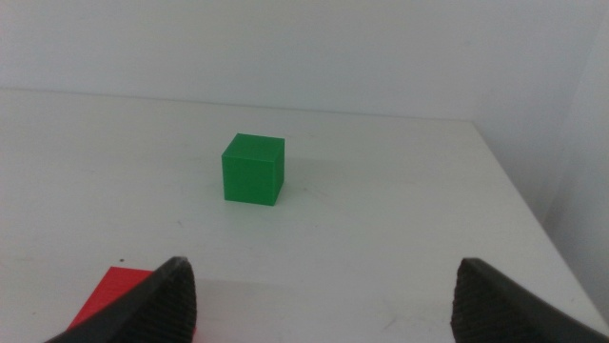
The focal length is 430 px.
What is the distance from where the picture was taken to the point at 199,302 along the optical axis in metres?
0.305

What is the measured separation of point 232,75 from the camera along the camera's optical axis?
622 mm

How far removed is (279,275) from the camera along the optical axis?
33.5cm

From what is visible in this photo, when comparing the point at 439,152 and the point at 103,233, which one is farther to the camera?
the point at 439,152

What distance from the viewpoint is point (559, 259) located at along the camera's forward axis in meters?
0.386

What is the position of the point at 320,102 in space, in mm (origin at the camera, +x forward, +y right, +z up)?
(640, 23, 101)

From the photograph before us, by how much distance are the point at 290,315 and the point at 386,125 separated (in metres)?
0.370

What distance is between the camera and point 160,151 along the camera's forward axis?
0.489m

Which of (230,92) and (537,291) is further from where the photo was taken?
(230,92)

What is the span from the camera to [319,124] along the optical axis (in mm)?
593

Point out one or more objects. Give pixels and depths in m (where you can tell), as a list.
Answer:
- red cube [108,295]
- green cube [253,167]: 0.395 m

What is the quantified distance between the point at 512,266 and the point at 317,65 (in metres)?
0.369

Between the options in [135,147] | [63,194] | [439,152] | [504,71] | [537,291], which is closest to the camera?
[537,291]

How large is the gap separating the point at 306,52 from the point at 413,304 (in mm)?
392

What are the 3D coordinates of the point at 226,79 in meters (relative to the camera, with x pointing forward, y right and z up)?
(0.625, -0.113, 0.132)

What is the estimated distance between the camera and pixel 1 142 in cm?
48.2

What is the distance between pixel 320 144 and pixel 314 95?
124 millimetres

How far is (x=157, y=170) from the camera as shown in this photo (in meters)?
0.452
